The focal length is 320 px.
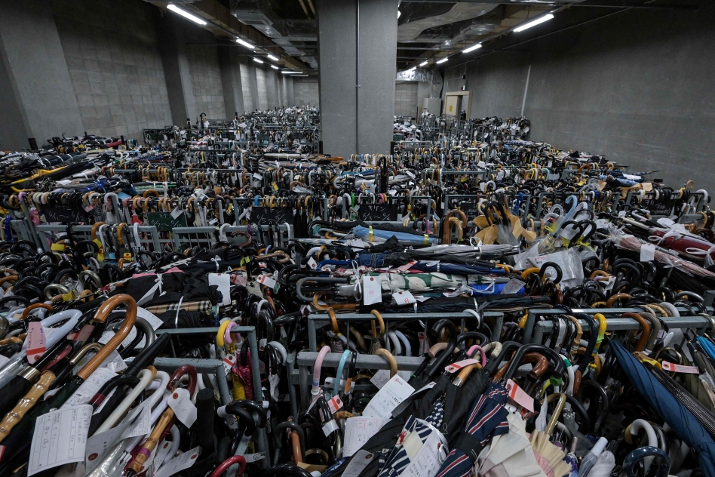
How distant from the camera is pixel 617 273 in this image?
10.1 feet

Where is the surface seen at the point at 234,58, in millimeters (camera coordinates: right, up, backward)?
(-7940, 11592, -20782)

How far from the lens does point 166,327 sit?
6.49 ft

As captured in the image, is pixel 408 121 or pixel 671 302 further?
pixel 408 121

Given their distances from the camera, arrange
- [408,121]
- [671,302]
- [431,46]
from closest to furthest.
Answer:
[671,302], [431,46], [408,121]

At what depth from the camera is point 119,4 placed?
11.9m

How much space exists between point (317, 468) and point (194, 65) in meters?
20.5

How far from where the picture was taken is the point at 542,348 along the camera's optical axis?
5.76 ft

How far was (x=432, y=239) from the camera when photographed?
356 cm

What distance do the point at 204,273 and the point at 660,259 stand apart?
13.4ft

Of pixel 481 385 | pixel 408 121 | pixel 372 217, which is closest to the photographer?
pixel 481 385

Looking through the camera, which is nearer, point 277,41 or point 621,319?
point 621,319

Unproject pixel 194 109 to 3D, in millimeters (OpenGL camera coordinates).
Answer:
(-8226, 6488, -16299)

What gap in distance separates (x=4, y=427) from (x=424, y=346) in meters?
2.00

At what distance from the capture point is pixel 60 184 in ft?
18.3

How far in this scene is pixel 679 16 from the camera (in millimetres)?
7915

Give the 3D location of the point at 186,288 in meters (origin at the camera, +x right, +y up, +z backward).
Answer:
(-1.21, -0.35, -2.32)

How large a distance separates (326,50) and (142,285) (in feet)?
24.6

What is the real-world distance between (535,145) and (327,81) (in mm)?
7663

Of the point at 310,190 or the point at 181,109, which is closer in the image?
the point at 310,190

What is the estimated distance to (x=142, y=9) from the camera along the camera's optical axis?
1333 centimetres

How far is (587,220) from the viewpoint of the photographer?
2.97 meters

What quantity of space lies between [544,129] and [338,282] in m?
15.5
